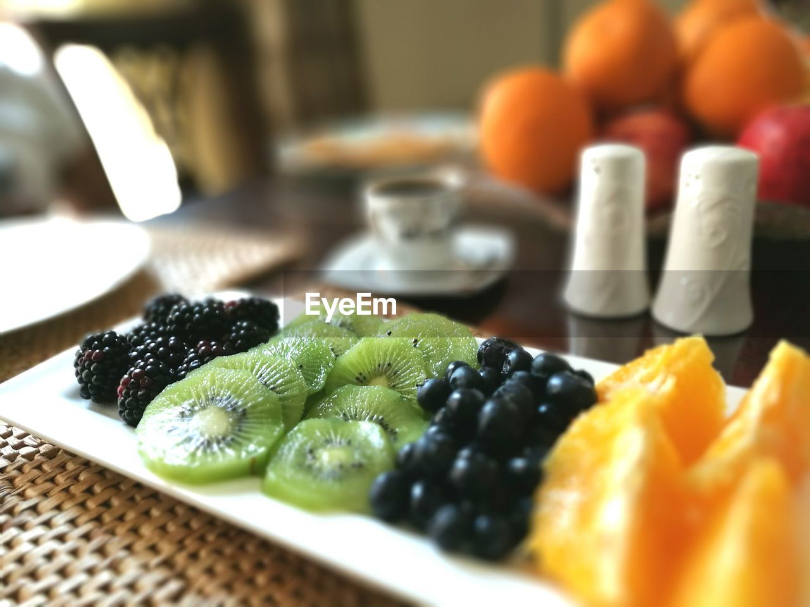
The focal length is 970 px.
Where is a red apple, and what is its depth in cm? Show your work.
Pixel: (654, 147)
Edge pixels: (639, 109), (671, 203)
Size in the image = √((671 - 639)² + (203 - 109)²) = 99 px
True size ≈ 5.6 cm
Depth = focal length · true size / size in the image = 970 · 5.6 / 99 = 54.9 cm
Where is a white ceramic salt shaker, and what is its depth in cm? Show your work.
Pixel: (709, 245)
Edge pixels: (698, 332), (722, 146)
Size in the image = √((722 - 698)² + (332 - 146)²) = 188 px
True size ≈ 8.5 cm
Depth = focal length · true size / size in the image = 970 · 8.5 / 188 = 43.9 cm
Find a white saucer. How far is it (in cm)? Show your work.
Pixel: (440, 281)
Edge pixels: (324, 273), (512, 258)
Size in the image = √((512 - 324)² + (273 - 258)²) = 189 px
True size ≈ 11.2 cm
Depth = focal length · true size / size in the image = 970 · 11.2 / 189 = 57.5 cm
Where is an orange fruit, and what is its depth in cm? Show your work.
Pixel: (533, 129)
Edge pixels: (520, 69), (546, 192)
Size in the image = √((546 - 520)² + (192 - 69)²) = 126 px
True size ≈ 7.2 cm
Depth = focal length · true size / size in the image = 970 · 7.2 / 126 = 55.4 cm
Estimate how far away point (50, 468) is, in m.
0.398
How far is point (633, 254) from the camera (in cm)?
47.4
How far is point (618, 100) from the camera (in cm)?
57.6
